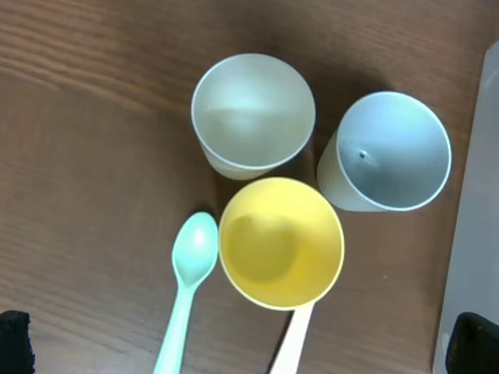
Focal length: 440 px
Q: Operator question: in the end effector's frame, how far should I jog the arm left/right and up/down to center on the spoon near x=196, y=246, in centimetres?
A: 2.7 centimeters left, then 11.5 centimeters down
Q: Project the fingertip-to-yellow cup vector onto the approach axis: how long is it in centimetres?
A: 21.5 centimeters
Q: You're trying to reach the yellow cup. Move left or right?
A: right
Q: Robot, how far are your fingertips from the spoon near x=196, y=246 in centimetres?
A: 23.4 centimeters
